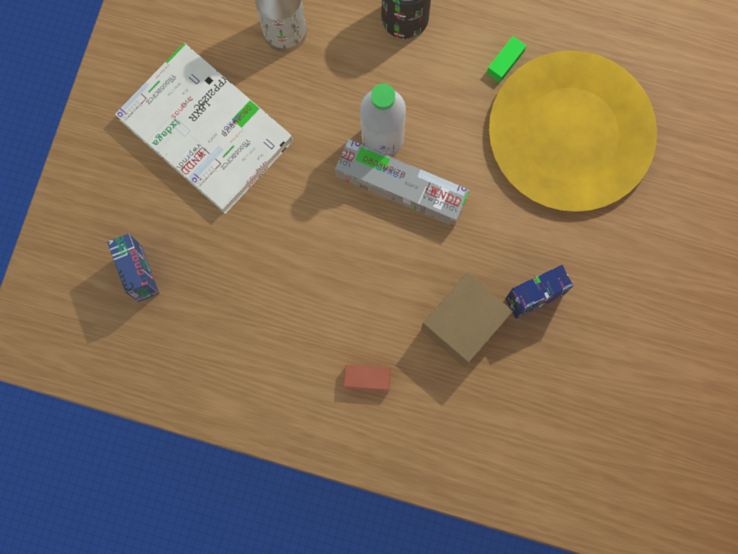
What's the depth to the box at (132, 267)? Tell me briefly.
Looks like 1.41 meters.
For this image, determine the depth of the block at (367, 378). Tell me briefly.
Maybe 1.44 meters.
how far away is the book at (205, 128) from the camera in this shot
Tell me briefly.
Approximately 1.50 meters.
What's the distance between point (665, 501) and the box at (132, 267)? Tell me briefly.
Straight line: 0.75 meters.
